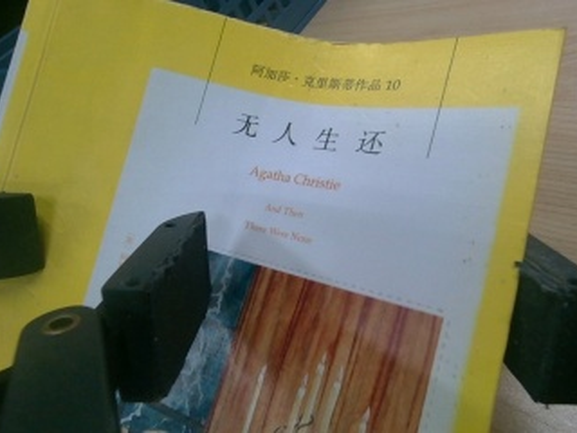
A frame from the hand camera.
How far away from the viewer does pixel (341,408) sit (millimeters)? Roughly 78 millimeters from the viewpoint.
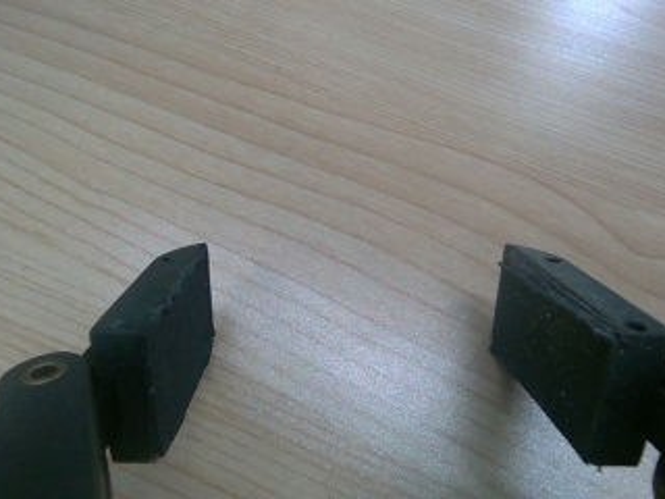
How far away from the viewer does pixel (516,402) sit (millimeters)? Roughly 102 millimeters from the viewpoint.
